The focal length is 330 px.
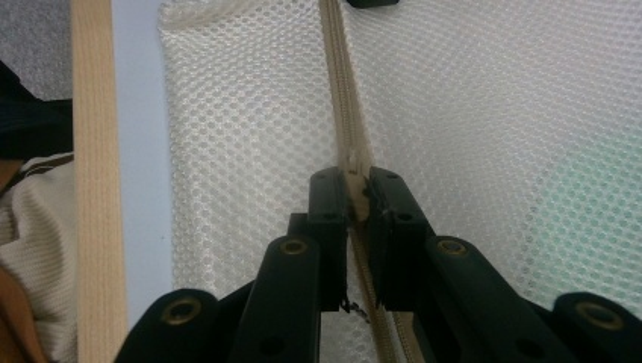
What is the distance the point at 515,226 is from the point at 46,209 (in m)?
0.243

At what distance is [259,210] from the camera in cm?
10.9

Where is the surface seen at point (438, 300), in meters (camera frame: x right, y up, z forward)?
(0.023, -0.023, 0.063)

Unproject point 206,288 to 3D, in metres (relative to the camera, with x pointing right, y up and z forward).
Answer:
(-0.035, -0.033, 0.100)

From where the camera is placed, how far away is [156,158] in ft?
0.434

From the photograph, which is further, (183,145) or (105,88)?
(105,88)

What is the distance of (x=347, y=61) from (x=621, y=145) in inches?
4.78

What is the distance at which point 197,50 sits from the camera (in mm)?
140

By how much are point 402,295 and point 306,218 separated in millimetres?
29

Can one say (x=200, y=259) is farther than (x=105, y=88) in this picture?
No

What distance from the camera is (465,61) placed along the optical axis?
0.150 metres

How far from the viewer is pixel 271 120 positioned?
0.392ft

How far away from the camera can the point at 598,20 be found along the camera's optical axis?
0.154m

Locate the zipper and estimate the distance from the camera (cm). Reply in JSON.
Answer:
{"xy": [338, 77], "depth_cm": 13.4}

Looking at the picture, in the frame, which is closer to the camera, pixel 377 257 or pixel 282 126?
pixel 377 257

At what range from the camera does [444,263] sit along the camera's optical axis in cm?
6.5

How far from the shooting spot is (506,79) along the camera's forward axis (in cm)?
14.9
